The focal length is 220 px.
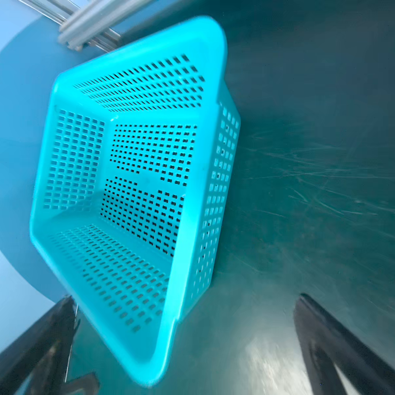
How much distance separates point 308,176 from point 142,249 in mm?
234

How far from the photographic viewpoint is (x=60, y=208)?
1.255 feet

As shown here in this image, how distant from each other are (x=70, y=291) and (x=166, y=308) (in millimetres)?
139

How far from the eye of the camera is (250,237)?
242 mm

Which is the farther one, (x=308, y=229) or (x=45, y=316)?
(x=308, y=229)

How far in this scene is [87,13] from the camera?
34.5 cm

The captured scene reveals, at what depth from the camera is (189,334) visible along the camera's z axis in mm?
281

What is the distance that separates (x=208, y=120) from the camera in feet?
0.53

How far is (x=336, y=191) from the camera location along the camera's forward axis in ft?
0.66

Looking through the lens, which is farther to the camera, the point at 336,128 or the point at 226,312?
the point at 226,312

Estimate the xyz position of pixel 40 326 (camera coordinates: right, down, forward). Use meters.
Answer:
(-0.054, 0.041, 0.073)

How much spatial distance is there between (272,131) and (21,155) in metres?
0.43

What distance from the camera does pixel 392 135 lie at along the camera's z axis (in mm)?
180

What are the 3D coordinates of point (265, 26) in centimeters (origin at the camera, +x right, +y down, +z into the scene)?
(7.5, -17.8, 24.5)

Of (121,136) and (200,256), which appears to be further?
(121,136)

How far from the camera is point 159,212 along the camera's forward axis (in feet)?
1.05

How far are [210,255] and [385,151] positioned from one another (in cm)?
16.9
